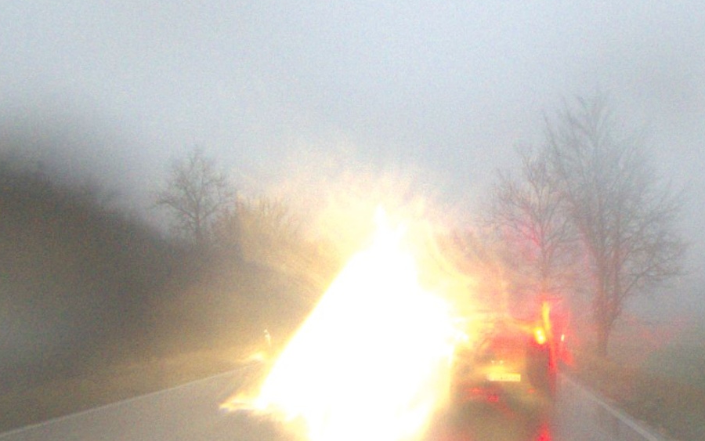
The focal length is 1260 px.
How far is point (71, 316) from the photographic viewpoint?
98.9 ft

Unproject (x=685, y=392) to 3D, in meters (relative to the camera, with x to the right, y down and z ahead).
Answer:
(5.75, 2.83, 21.34)

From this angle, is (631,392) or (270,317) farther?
(270,317)

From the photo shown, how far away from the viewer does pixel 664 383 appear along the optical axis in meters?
23.2

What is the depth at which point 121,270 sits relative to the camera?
36.4 m

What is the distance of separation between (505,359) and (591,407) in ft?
4.70

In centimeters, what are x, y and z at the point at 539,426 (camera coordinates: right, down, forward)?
(275, 289, 1838)

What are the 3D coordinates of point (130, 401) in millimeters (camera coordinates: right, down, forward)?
(-3669, 2879, 21524)

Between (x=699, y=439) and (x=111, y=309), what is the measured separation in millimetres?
24630

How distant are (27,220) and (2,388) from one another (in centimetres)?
867

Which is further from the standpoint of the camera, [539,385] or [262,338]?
[262,338]

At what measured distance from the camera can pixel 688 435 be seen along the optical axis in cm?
1502

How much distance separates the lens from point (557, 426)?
18195mm

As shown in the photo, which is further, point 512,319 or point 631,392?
point 631,392

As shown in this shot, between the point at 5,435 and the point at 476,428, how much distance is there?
6614mm

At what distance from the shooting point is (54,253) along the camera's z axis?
31.7 metres

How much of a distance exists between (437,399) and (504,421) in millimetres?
1049

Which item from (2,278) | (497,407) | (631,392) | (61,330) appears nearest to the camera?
(497,407)

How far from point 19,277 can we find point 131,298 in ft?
23.1

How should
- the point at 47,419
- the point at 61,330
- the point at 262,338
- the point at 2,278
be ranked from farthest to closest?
the point at 262,338 > the point at 61,330 > the point at 2,278 > the point at 47,419

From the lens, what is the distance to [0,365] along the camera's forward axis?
2537cm

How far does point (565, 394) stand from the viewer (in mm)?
18103

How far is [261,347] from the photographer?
40858mm
